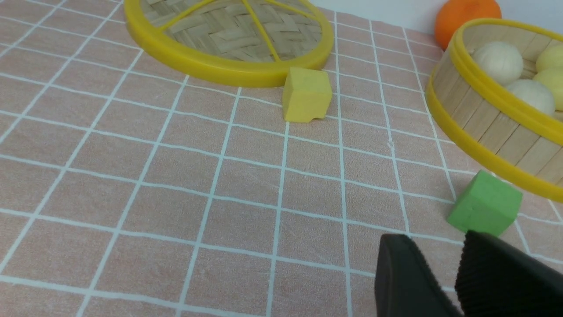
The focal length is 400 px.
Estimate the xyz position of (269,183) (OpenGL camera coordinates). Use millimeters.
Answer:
(-11, -15, -301)

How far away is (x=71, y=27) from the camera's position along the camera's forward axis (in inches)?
15.02

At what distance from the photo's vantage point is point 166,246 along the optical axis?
0.245m

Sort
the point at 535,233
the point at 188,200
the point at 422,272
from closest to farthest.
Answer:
1. the point at 422,272
2. the point at 188,200
3. the point at 535,233

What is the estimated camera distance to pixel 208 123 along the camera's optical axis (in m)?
0.331

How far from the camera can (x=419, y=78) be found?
18.50 inches

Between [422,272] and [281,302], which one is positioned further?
[281,302]

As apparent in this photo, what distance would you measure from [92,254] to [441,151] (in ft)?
1.009

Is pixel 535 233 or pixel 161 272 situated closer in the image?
pixel 161 272

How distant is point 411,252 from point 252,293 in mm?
153

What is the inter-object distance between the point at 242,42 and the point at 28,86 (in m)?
0.183

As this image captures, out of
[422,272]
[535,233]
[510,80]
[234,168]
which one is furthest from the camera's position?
[510,80]

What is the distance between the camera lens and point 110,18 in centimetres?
40.8

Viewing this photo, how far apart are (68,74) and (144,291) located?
8.30 inches

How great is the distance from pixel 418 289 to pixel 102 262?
195 millimetres

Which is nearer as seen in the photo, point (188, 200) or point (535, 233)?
point (188, 200)

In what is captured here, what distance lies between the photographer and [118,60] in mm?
363

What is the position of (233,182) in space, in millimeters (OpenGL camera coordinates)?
(-37, -14, -293)

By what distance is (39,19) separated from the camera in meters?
0.378

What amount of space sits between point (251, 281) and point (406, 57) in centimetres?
37.6

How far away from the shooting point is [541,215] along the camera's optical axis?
1.149 ft

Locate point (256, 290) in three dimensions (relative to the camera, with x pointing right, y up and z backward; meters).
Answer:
(-0.016, -0.076, -0.239)

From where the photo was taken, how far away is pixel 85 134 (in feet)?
0.961
